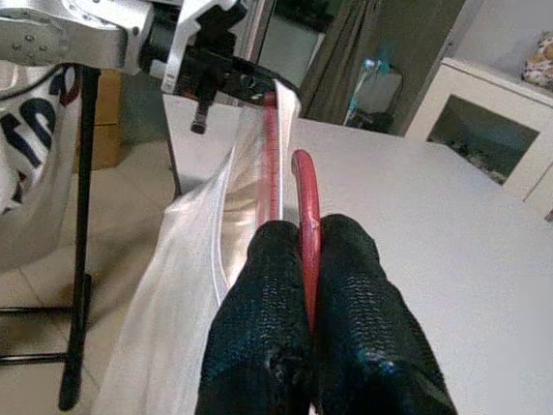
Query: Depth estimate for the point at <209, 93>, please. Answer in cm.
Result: roughly 32.0 centimetres
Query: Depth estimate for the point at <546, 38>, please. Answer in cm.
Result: roughly 121.6 centimetres
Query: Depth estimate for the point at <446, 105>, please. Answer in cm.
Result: roughly 113.6 centimetres
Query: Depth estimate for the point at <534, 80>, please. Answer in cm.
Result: roughly 120.9 centimetres
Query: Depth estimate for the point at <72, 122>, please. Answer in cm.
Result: roughly 82.9 centimetres
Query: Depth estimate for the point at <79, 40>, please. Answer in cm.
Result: roughly 28.8 centimetres
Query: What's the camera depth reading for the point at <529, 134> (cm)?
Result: roughly 103.5 centimetres
